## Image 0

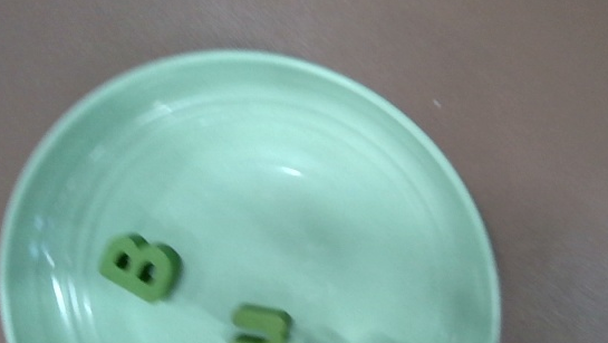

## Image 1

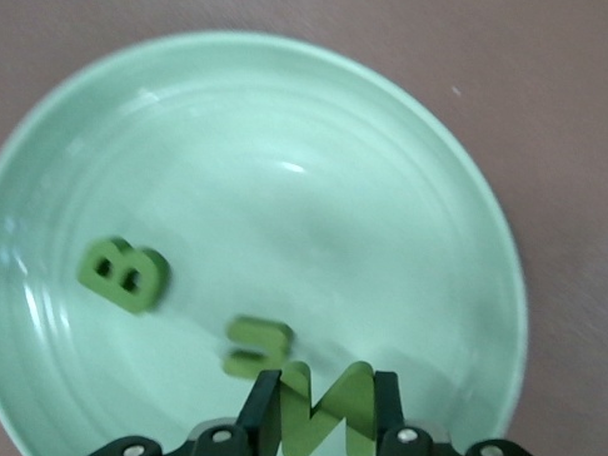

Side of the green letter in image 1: left.
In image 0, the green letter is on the left.
